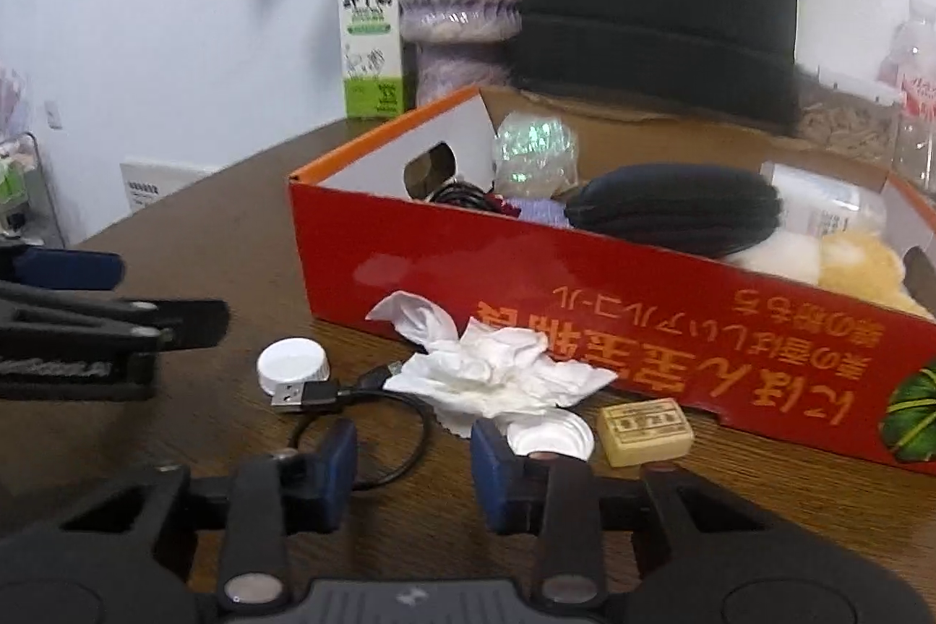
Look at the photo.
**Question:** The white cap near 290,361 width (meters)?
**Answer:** 0.030 meters or so.

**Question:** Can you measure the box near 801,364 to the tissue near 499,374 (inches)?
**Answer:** Roughly 4.4 inches.

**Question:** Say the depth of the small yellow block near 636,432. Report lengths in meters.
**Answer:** Close to 0.175 meters.

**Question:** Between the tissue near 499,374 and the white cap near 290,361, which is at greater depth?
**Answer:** The white cap.

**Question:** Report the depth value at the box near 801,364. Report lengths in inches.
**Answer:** The depth is 6.0 inches.

